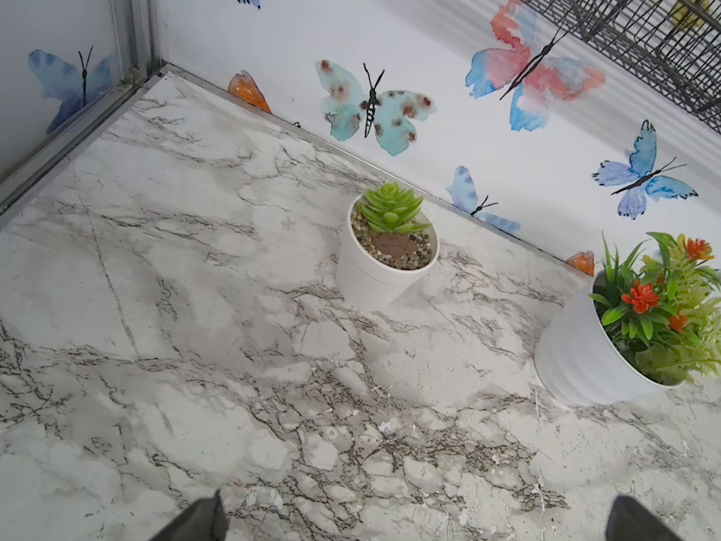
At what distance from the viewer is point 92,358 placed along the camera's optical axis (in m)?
0.316

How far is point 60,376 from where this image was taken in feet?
0.998

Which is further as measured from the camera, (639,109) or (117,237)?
(639,109)

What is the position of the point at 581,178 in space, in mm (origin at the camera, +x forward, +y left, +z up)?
(511, -305, 118)

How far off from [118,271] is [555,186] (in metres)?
0.518

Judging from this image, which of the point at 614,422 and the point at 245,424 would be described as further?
the point at 614,422

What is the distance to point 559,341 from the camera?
0.405 meters

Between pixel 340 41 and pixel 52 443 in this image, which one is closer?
pixel 52 443

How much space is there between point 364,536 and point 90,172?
0.389 metres

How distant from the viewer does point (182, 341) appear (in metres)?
0.342

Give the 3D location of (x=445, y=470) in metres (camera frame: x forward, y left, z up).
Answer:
(0.348, -0.079, -0.174)

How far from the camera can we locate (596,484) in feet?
1.276

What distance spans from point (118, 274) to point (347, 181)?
266 mm

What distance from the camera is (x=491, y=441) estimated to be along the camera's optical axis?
14.89 inches

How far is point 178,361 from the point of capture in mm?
333

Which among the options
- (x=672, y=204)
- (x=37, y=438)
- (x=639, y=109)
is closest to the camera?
(x=37, y=438)

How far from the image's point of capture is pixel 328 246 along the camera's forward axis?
0.444 meters

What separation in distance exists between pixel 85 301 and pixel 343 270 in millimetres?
208

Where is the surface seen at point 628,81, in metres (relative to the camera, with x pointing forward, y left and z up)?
(0.422, -0.305, 0.201)

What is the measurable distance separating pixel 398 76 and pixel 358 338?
30.1cm

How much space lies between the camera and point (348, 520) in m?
0.304

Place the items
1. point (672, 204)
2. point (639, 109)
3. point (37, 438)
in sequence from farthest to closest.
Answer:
1. point (672, 204)
2. point (639, 109)
3. point (37, 438)

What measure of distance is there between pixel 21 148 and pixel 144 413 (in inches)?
12.10
